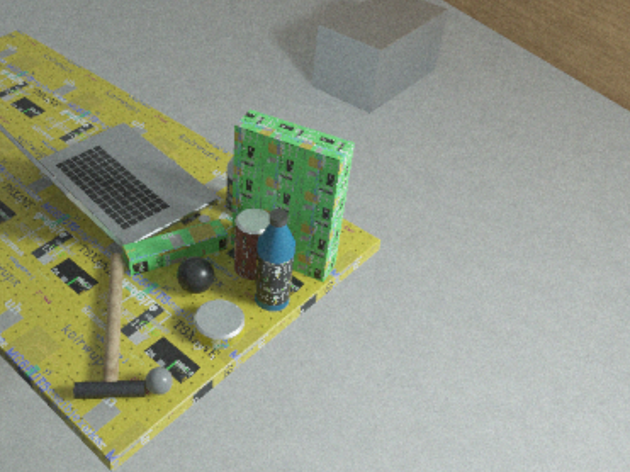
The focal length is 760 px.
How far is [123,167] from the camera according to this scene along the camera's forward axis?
1562mm

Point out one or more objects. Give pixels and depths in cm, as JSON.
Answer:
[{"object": "ball", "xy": [196, 275], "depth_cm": 129.7}, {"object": "can", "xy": [219, 325], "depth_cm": 125.3}]

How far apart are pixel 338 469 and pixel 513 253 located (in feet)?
3.523

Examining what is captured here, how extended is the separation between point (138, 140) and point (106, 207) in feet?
0.773

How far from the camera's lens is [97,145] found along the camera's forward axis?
63.46 inches

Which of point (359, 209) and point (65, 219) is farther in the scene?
point (359, 209)

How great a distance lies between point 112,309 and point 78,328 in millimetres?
67

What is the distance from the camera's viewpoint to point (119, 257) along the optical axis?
135.5cm

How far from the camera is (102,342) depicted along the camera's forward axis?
4.072ft

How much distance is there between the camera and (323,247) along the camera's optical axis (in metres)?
1.340

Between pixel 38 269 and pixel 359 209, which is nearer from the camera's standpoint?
pixel 38 269

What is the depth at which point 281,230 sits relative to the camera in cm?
122.8

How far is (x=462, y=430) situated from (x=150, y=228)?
120.5 cm

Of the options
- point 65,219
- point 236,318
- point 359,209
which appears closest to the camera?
point 236,318

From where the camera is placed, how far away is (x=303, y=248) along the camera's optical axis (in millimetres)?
1364

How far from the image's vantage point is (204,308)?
1275mm

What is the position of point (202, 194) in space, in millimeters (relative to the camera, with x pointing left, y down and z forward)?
(226, -83, 1523)

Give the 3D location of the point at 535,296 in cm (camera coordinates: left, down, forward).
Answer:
(-68.9, 18.9, 265.6)
